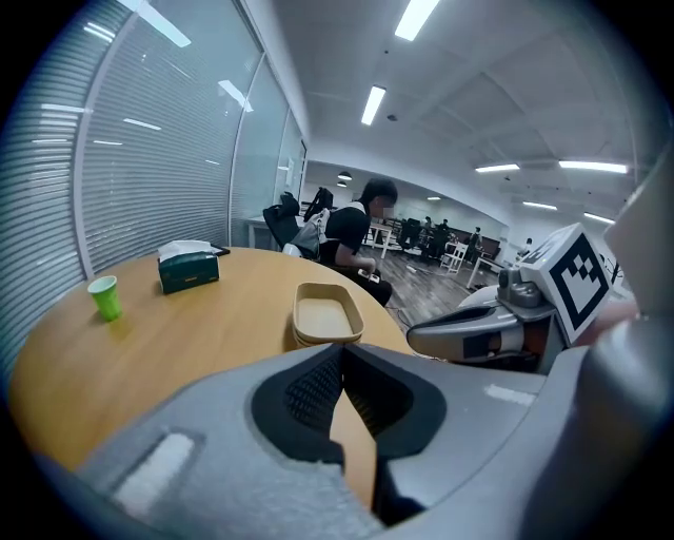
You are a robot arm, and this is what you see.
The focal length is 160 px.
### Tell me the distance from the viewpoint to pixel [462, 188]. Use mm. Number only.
3742

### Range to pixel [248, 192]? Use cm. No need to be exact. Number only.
139

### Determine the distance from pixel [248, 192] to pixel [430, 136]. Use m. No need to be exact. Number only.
4.51

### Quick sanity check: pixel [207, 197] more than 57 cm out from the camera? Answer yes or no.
Yes

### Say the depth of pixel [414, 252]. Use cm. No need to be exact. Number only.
454

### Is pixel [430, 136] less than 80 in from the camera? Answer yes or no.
No

